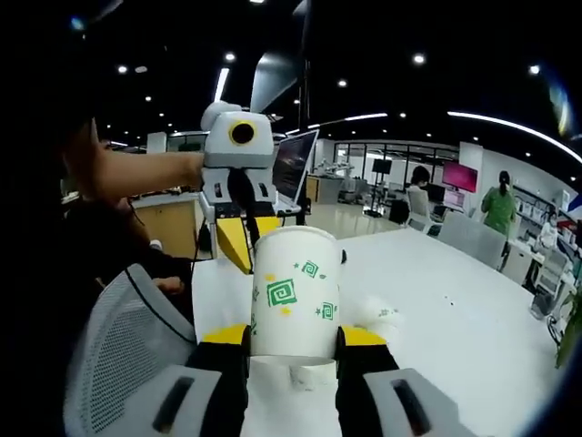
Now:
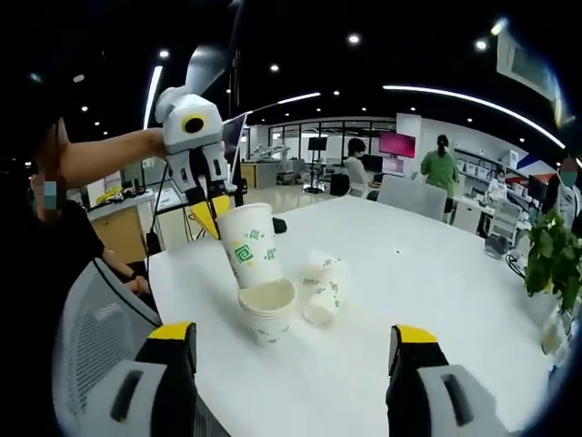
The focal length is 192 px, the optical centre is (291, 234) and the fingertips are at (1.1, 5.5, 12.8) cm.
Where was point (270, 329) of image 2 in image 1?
[309, 378]
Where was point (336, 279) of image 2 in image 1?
[389, 335]
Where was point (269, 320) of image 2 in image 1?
[309, 372]
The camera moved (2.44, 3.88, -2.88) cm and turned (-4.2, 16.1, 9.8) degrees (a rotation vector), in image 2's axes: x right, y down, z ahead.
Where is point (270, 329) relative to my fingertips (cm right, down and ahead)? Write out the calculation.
Match in image 1: (309, 378)
Lens distortion: too large to triangulate
Estimated depth ≈ 21.9 cm
Right of the camera ≈ -2.6 cm
Down from the camera ≈ 11.9 cm
Offset = (right, down, depth) - fingertips = (-2.6, 11.9, 21.9) - (1.1, 5.5, 12.8) = (-3.7, 6.4, 9.1) cm
Between the fingers? no
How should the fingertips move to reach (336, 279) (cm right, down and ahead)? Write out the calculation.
Match in image 1: (389, 335)
Lens distortion: too large to triangulate
Estimated depth ≈ 30.8 cm
Right of the camera ≈ 7.6 cm
Down from the camera ≈ 7.6 cm
Offset = (right, down, depth) - fingertips = (7.6, 7.6, 30.8) - (1.1, 5.5, 12.8) = (6.5, 2.1, 18.0) cm
Between the fingers? no
